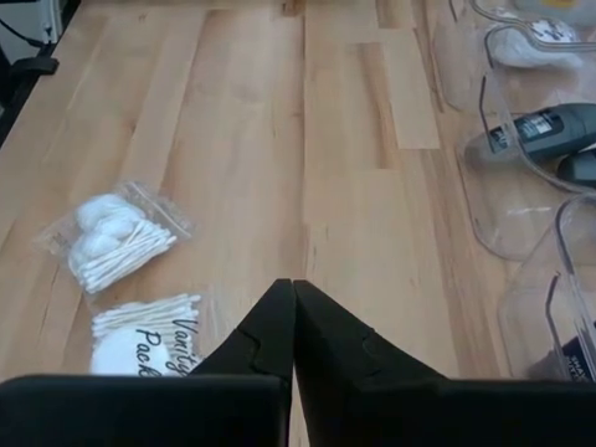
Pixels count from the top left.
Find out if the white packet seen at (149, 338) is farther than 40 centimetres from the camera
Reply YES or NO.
NO
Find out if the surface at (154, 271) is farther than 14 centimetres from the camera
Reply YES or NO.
YES
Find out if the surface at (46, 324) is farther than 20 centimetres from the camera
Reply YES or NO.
YES
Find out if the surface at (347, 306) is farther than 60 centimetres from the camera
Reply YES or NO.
NO
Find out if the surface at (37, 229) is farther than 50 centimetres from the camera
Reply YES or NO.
NO
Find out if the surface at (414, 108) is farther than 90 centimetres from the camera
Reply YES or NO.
NO
